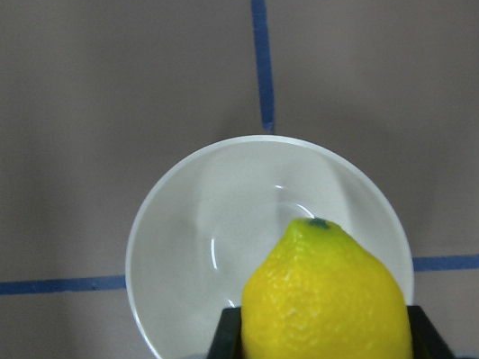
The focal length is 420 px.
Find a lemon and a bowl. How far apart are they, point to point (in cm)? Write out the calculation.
Lemon: at (329, 312), depth ≈ 12.8 cm
Bowl: at (198, 231), depth ≈ 27.1 cm
Difference across the image ≈ 7.2 cm
Depth difference = 27.1 - 12.8 = 14.3 cm
Straight-line distance = √(difference across the image² + depth difference²) = √(7.2² + 14.3²) = 16.0 cm
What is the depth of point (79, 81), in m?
0.29
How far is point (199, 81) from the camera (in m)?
0.28
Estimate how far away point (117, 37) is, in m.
0.28
